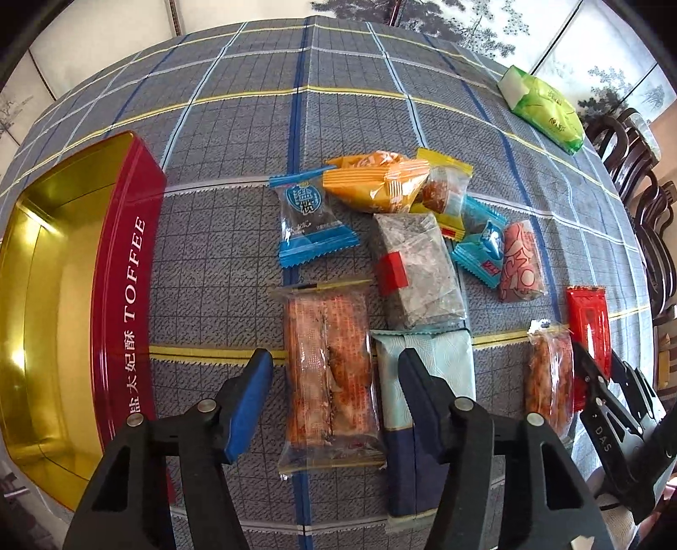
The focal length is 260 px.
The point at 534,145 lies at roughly 21.8 cm from the camera.
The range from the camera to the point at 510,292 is 14.3 cm.
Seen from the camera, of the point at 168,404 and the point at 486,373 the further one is the point at 486,373.
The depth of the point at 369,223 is 15.5 cm.
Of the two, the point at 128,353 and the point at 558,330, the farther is the point at 558,330.
